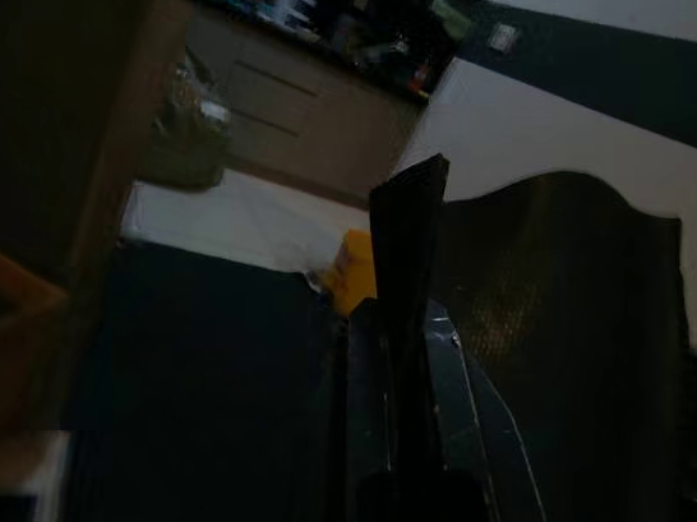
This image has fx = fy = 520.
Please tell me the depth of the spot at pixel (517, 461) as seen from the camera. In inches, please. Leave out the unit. 2.5
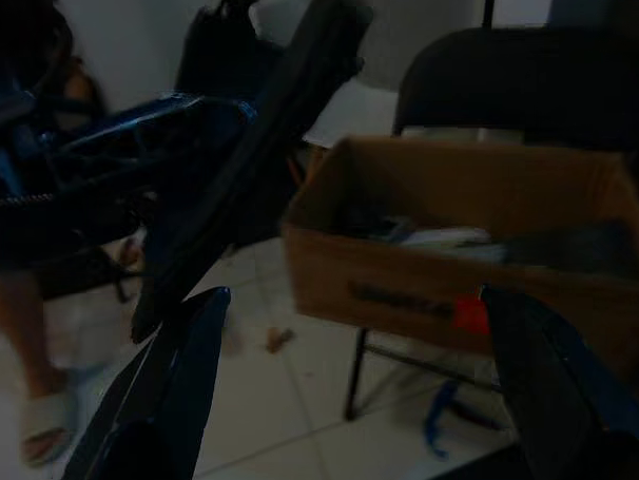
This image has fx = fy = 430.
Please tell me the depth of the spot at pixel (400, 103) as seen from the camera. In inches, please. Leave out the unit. 30.7
